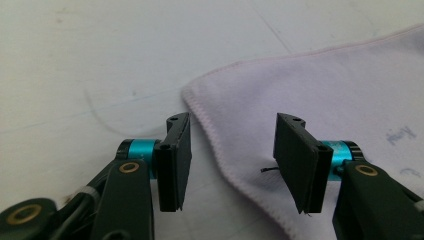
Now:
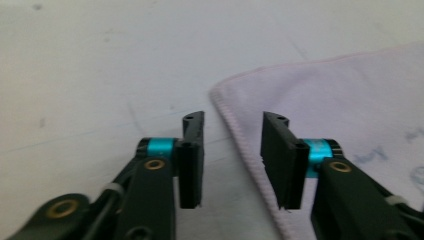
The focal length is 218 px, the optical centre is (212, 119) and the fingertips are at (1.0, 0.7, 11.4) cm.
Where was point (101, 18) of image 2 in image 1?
out of view
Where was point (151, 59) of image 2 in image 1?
[111, 42]
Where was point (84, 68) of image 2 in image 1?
[32, 52]
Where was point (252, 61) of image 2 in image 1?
[226, 49]
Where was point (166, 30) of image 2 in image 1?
[129, 11]
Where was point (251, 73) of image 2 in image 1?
[227, 68]
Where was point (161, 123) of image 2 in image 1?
[122, 111]
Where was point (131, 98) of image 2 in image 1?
[88, 85]
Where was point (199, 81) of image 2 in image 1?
[165, 66]
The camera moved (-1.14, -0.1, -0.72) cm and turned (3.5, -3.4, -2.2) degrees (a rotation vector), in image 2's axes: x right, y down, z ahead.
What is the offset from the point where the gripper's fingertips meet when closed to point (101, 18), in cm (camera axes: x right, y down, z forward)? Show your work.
In image 1: out of view, so can't triangulate
Depth ≈ 16.1 cm
Right of the camera ≈ -8.3 cm
Down from the camera ≈ -7.6 cm
From the fingertips = (right, down, depth) − fingertips = (-8.3, -7.6, 16.1) − (1.0, 0.7, 11.4) = (-9.3, -8.3, 4.7) cm
Would the fingertips close on that exact spot? no
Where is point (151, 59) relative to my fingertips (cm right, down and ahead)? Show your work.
In image 1: (111, 42)
Lens distortion: small
With the camera's turn undone = (111, 42) rotated by (-3.5, 3.4, 2.2) degrees = (131, 55)
Disparity in x = 131 − 151 = -20 px
Pixels from centre = 131 − 212 = -81 px
Depth = (focal length × move right − pixels from centre × move ahead) / disparity = (218 × (-1.14) − (-81) × (-0.72)) / (-20) = (-248.52 − 58.32) / (-20) = -306.84 / (-20) = 15.3 cm
Right of the camera = (x − centre x) × depth / focal length = (151 − 212) × 15.3 / 218 = -4.3 cm
Down from the camera = (y − centre y) × depth / focal length = (59 − 119) × 15.3 / 218 = -4.2 cm
From the fingertips = (right, down, depth) − fingertips = (-4.3, -4.2, 15.3) − (1.0, 0.7, 11.4) = (-5.3, -4.9, 3.9) cm
Would the fingertips close on that exact spot? no
